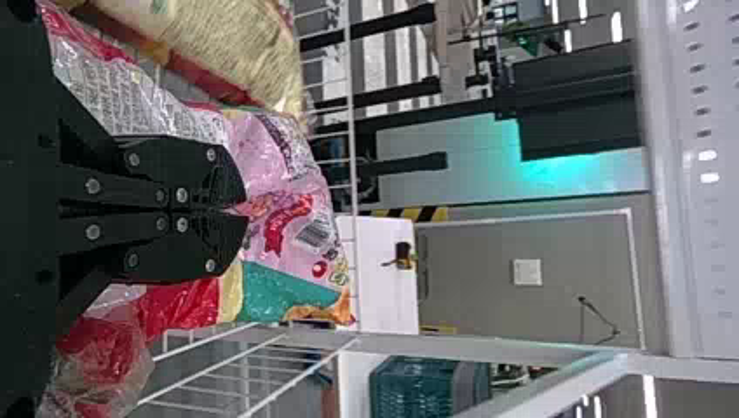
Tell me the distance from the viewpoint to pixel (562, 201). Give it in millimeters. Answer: 1816 mm.
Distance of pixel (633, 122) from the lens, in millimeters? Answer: 1106 mm.
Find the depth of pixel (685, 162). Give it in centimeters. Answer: 27.1 cm.
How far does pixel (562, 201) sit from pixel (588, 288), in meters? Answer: 0.418 m.
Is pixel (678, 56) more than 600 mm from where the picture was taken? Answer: Nope.
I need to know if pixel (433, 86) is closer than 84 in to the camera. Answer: Yep.
